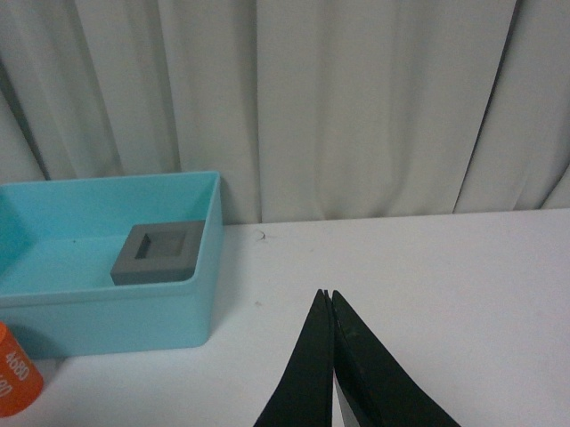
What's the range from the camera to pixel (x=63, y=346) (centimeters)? 36
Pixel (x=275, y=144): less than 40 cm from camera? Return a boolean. false
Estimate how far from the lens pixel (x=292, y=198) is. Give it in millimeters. 554
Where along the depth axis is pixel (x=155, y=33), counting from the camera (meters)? 0.41
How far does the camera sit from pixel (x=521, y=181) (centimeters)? 55
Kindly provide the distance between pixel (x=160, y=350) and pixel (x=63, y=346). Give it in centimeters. 10
